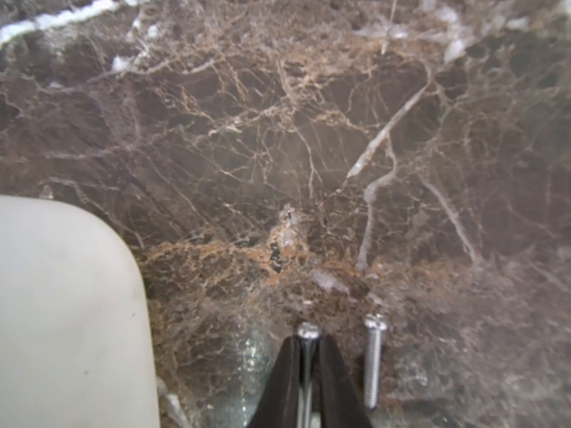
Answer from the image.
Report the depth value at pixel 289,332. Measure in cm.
It's roughly 10.0 cm from the lens.
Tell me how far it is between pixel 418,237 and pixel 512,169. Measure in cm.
About 4.3 cm.
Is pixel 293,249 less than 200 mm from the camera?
yes
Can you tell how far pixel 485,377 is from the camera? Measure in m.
It's about 0.087 m away.
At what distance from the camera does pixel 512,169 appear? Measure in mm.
That's 85 mm.
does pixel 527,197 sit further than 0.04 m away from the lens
yes
